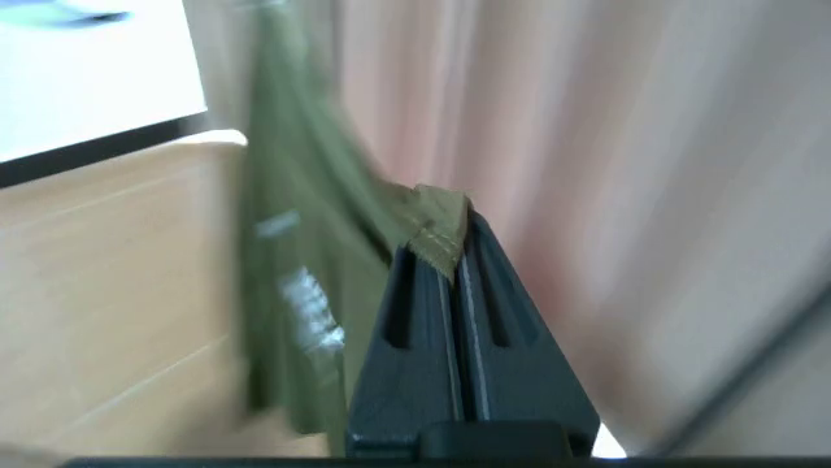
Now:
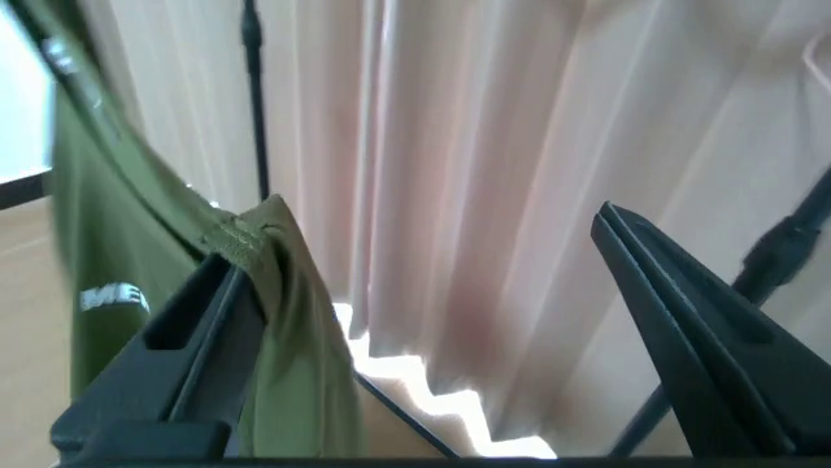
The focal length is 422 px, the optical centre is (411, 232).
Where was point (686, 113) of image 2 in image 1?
[792, 55]
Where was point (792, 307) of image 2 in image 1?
out of view
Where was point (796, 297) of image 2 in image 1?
out of view
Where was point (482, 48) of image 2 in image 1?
out of view
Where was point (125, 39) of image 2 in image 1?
out of view
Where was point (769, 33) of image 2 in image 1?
out of view
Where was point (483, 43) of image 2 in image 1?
out of view
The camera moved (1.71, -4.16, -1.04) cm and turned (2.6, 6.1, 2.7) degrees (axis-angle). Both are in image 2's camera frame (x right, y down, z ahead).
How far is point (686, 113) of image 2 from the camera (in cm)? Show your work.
In image 1: (792, 55)
Lens distortion: too large to triangulate
Depth by eye ≈ 50.0 cm
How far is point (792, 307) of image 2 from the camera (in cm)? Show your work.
In image 1: out of view, so can't triangulate
Depth by eye ≈ 56.1 cm
